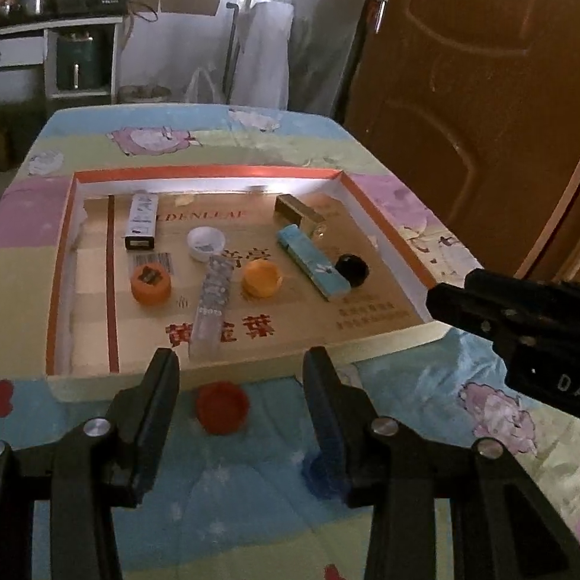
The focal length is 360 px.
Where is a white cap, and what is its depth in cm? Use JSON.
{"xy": [204, 243], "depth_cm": 29.9}
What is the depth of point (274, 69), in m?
1.360
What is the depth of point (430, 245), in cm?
39.1
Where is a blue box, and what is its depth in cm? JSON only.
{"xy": [312, 261], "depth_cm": 30.6}
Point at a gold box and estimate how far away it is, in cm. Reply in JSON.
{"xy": [298, 212], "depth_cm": 34.8}
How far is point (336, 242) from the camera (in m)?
0.350
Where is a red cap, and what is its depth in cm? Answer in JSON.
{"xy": [222, 407], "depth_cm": 20.2}
